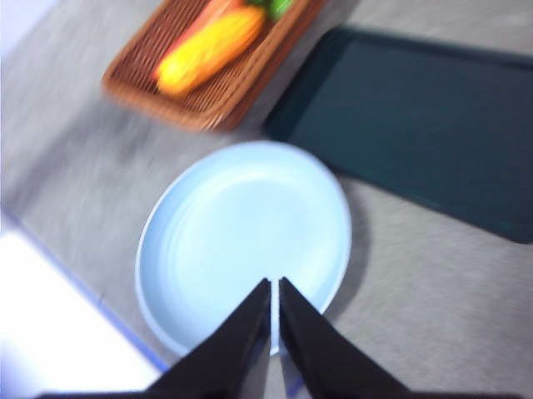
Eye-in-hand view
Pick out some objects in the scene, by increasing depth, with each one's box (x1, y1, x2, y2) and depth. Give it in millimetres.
black tray: [266, 28, 533, 243], 334 mm
brown wicker basket: [102, 0, 325, 130], 355 mm
light blue plate: [136, 141, 351, 356], 369 mm
yellow toy corn: [157, 6, 266, 96], 436 mm

